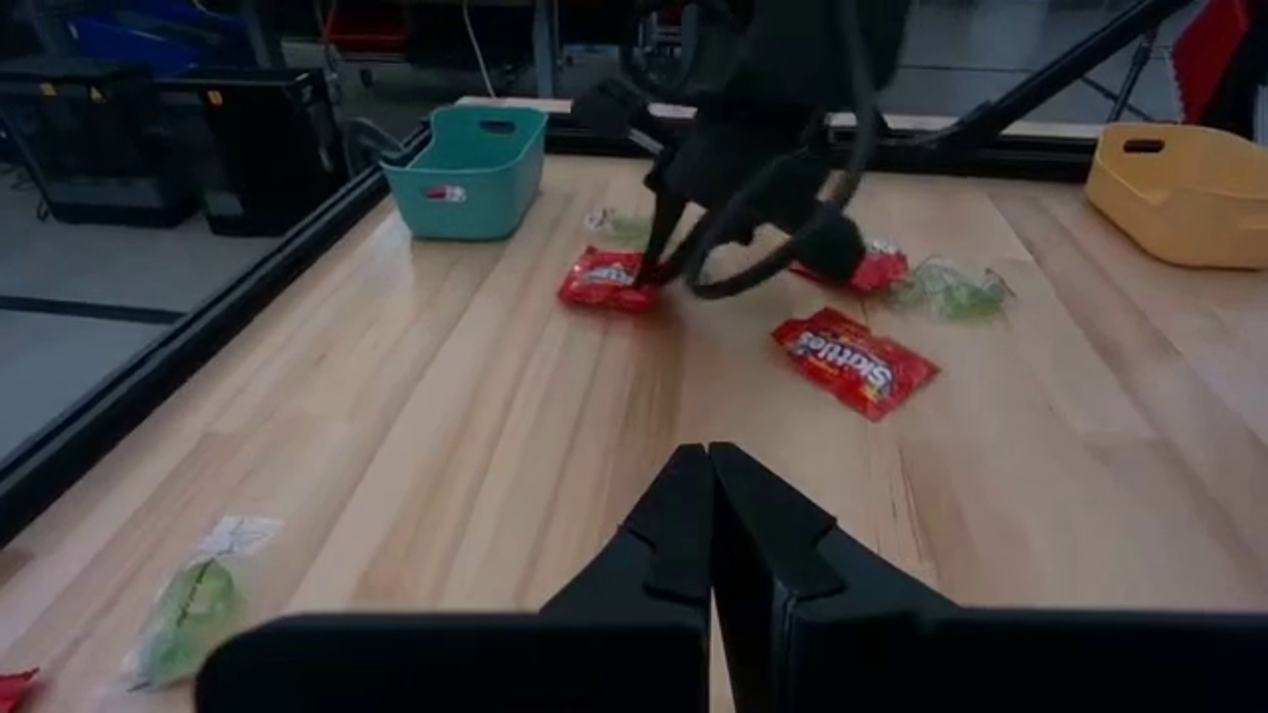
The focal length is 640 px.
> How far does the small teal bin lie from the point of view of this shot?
17.9 inches, roughly.
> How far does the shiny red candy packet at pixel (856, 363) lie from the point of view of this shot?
14.0 inches, roughly.
